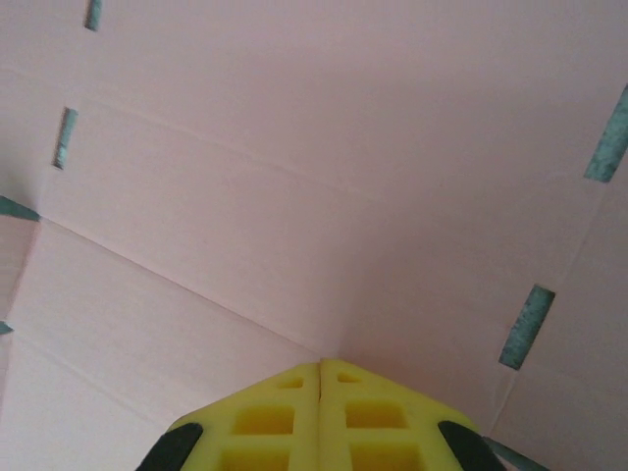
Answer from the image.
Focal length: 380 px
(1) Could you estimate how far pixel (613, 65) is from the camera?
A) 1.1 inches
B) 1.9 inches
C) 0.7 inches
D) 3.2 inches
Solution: D) 3.2 inches
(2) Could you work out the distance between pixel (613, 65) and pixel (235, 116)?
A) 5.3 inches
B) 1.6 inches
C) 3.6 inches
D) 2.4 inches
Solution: C) 3.6 inches
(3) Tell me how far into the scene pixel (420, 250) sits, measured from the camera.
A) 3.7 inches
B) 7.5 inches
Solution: A) 3.7 inches
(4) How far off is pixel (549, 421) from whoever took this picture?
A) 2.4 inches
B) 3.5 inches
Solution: B) 3.5 inches
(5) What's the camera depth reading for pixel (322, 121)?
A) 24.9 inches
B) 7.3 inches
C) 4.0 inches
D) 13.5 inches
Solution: C) 4.0 inches
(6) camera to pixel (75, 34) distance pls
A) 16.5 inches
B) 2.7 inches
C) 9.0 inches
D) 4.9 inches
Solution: D) 4.9 inches
